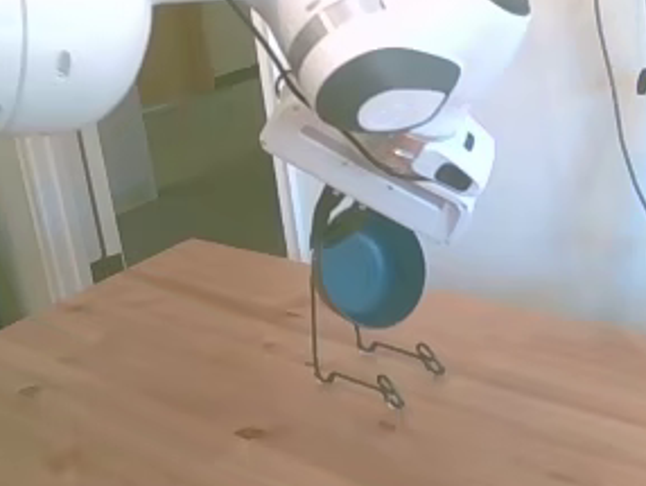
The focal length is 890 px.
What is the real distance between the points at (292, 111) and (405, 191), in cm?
12.0
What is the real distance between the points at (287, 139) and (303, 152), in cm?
1.9
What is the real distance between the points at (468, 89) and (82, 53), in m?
0.311
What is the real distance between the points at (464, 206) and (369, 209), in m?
0.096
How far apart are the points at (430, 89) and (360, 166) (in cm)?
17.1
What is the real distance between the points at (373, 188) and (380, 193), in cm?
0.7
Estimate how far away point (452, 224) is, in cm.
78.0
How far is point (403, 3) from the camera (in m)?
0.616
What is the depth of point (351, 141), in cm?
76.0
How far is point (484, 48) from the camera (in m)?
0.639
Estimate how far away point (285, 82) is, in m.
0.762
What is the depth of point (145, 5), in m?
0.506
